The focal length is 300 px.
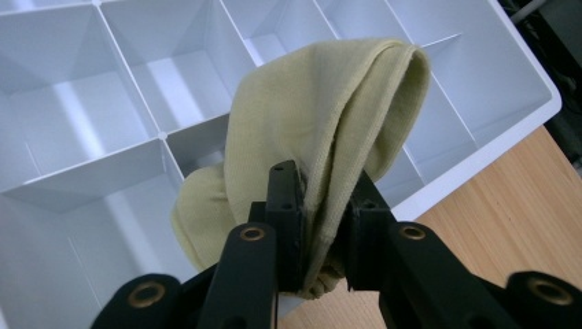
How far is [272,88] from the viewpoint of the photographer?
4.17 inches

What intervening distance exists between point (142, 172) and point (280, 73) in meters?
0.096

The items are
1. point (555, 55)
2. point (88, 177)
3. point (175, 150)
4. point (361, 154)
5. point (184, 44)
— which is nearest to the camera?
point (361, 154)

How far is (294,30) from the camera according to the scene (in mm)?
212

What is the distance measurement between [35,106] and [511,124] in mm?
274

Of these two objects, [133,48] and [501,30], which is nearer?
[133,48]

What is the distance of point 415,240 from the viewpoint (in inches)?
2.55

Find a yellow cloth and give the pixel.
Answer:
(328, 130)

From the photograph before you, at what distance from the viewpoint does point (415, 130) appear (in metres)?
0.230

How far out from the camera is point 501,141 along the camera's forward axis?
162 millimetres

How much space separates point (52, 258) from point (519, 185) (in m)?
0.351

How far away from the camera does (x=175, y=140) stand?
5.50 inches

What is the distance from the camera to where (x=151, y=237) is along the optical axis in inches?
6.42

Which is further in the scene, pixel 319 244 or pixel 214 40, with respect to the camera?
pixel 214 40

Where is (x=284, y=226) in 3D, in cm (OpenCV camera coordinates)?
(-0.1, 1.5, 7.2)

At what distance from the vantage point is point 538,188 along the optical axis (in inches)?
11.29

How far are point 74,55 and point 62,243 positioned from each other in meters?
0.097

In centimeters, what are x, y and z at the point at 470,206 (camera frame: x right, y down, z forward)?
(15.2, 3.6, 25.1)
